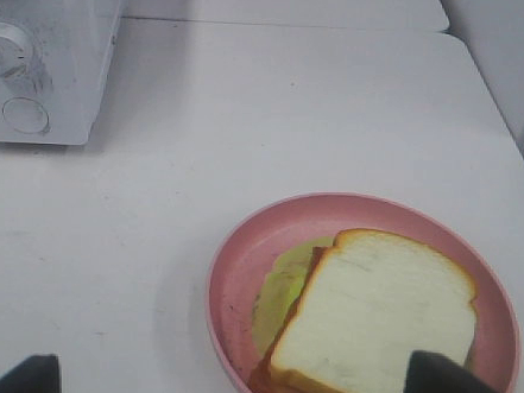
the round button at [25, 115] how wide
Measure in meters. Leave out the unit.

0.035

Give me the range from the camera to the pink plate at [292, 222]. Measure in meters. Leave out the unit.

0.461

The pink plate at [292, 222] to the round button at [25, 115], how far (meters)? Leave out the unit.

0.234

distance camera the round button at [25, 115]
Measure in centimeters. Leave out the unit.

48.6

